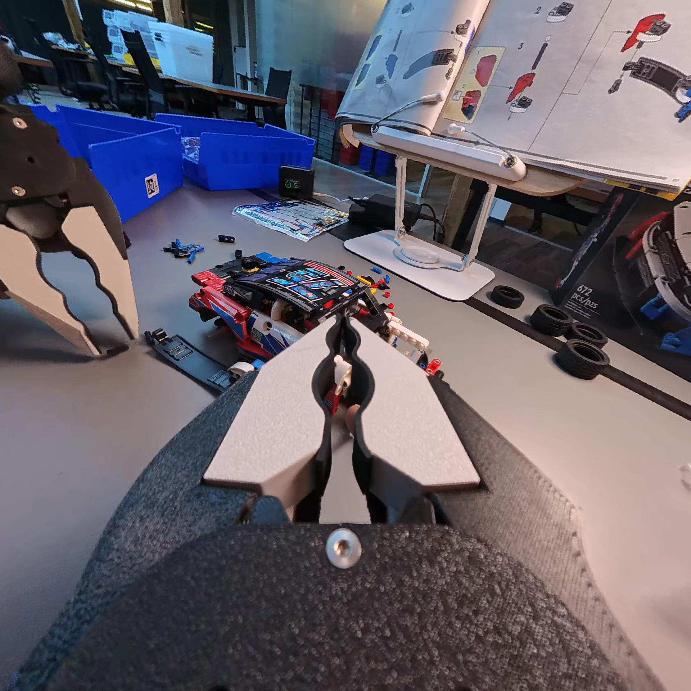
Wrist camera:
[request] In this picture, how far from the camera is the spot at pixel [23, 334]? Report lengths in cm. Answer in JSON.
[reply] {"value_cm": 24.4}
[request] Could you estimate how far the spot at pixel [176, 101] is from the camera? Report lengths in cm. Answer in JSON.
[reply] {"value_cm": 301.3}
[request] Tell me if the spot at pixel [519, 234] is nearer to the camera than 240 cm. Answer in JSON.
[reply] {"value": false}
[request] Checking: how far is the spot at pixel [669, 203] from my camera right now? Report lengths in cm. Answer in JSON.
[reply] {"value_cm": 31.2}
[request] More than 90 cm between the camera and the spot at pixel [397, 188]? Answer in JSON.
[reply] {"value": false}
